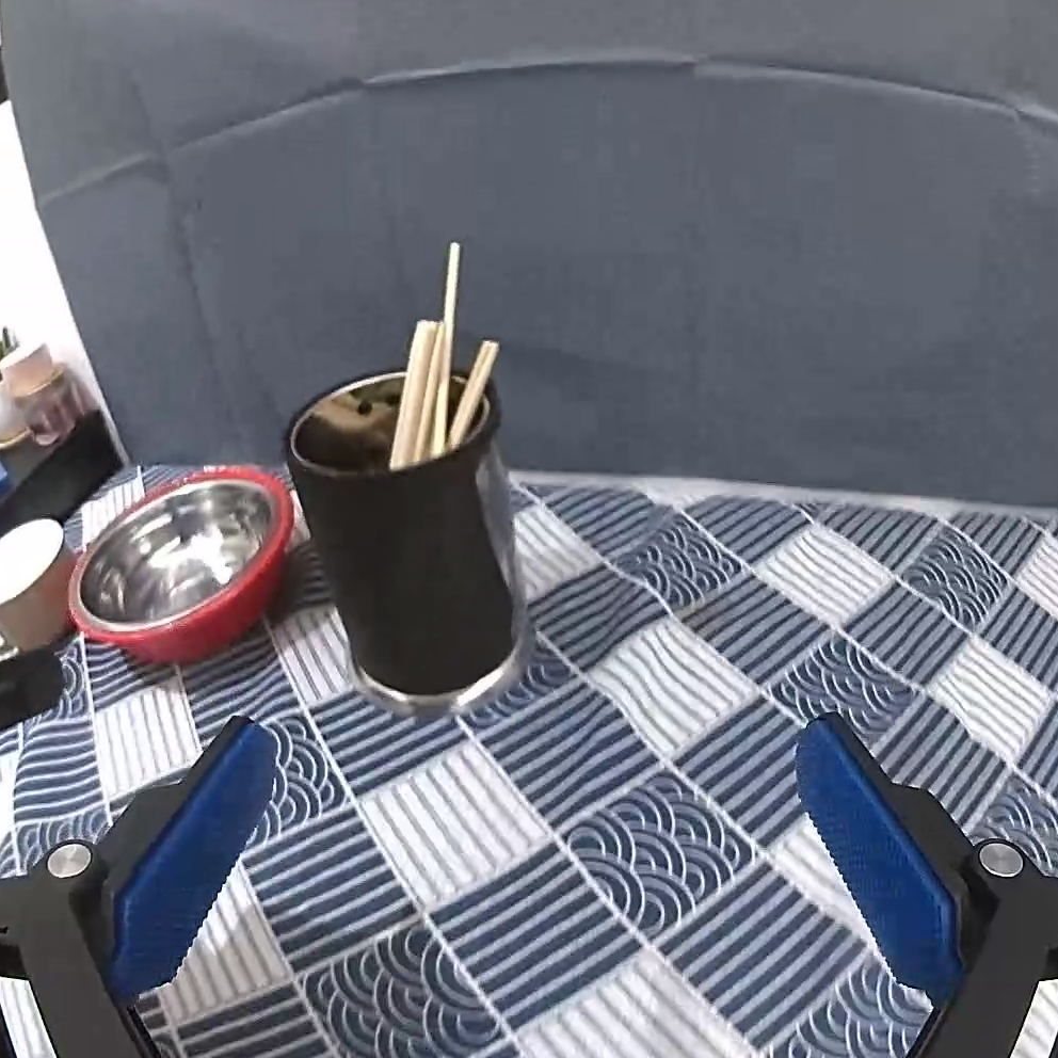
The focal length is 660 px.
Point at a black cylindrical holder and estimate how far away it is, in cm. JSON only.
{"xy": [418, 544], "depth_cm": 29.5}
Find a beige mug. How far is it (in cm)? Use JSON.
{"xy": [15, 587], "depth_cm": 38.0}
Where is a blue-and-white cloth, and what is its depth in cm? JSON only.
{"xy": [536, 948], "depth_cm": 25.8}
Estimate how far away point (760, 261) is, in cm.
37.5
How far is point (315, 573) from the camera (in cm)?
46.5
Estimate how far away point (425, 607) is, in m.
0.320
